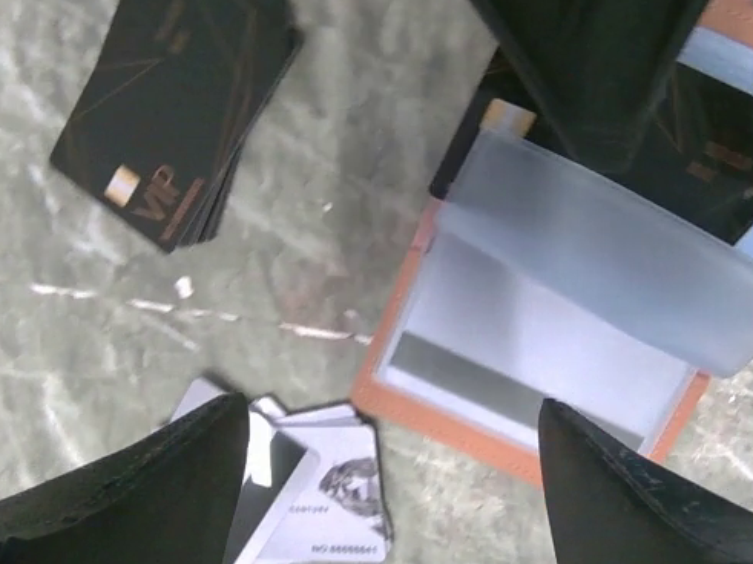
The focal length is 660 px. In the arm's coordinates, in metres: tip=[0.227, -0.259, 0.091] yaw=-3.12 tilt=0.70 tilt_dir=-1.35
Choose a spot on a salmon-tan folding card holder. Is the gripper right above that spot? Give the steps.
Salmon-tan folding card holder: at (531, 314)
Where the gripper would land: (440, 341)
Offset right in the picture ~ 0.029 m
Offset up in the picture ~ 0.010 m
Picture right, in the arm's axes = (cos(yaw), sin(yaw)) = (cos(-3.12), sin(-3.12)) = (-1.000, -0.022)
Picture up, in the arm's axes = (-sin(yaw), cos(yaw)) = (0.022, -1.000)
Move = offset right * picture right + offset up * picture up = 0.029 * (-1.000, -0.022) + 0.010 * (0.022, -1.000) = (-0.029, -0.011) m
Target = tip + move = (0.227, -0.259) + (-0.029, -0.011) = (0.198, -0.270) m
Length of the move = sqrt((-0.029)**2 + (-0.011)**2) = 0.031 m
Lined up (within 0.02 m)? 0.031 >= 0.02, so no
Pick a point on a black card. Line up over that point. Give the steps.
Black card: at (201, 43)
Where the gripper would land: (440, 341)
Offset right in the picture ~ -0.077 m
Offset up in the picture ~ 0.095 m
Picture right, in the arm's axes = (cos(yaw), sin(yaw)) = (cos(-3.12), sin(-3.12)) = (-1.000, -0.022)
Picture up, in the arm's axes = (-sin(yaw), cos(yaw)) = (0.022, -1.000)
Move = offset right * picture right + offset up * picture up = -0.077 * (-1.000, -0.022) + 0.095 * (0.022, -1.000) = (0.079, -0.093) m
Target = tip + move = (0.227, -0.259) + (0.079, -0.093) = (0.306, -0.352) m
Length of the move = sqrt(0.079**2 + (-0.093)**2) = 0.122 m
Lined up already (within 0.02 m)? 0.122 >= 0.02, so no
